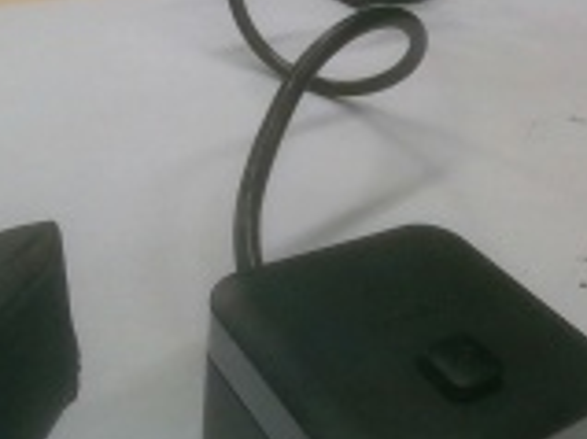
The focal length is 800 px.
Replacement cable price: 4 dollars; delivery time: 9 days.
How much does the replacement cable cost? The replacement cable costs 4 dollars.
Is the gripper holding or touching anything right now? No, nothing appears to be held or touched by the gripper.
Is the spot at pixel (x=134, y=101) farther from the camera than the spot at pixel (x=252, y=53)? No.
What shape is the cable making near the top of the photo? It curls around into a loop.
The small button seen at (x=459, y=367) and the spot at pixel (x=171, y=186): which of them is farther from the lens? spot at pixel (x=171, y=186)
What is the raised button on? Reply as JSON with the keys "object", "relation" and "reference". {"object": "raised button", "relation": "on", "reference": "top of the dark box"}
What distance is the spot at pixel (x=16, y=333) from the camera at (inches)? 3.1
